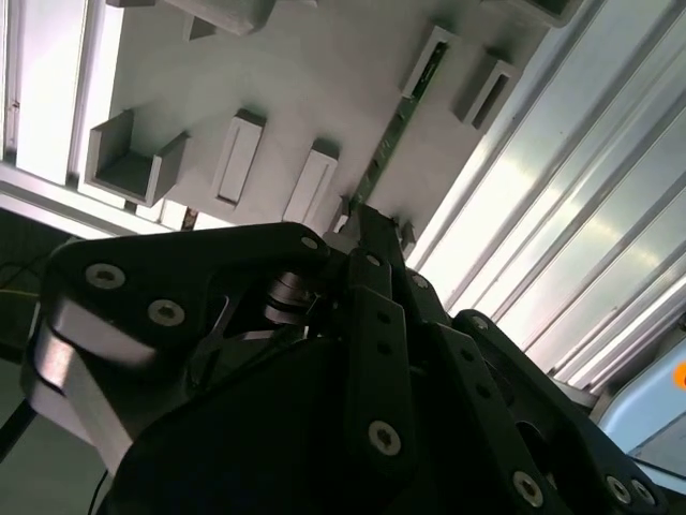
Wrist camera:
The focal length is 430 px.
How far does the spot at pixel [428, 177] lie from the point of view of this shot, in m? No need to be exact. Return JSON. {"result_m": 0.27}
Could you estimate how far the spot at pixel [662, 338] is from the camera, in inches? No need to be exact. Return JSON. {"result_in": 13}
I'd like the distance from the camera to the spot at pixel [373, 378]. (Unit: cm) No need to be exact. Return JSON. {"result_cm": 8}
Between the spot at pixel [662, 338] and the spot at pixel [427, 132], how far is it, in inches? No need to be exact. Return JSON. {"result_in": 10}
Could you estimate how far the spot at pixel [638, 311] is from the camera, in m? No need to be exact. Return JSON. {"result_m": 0.32}
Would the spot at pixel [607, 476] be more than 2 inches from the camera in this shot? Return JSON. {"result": true}
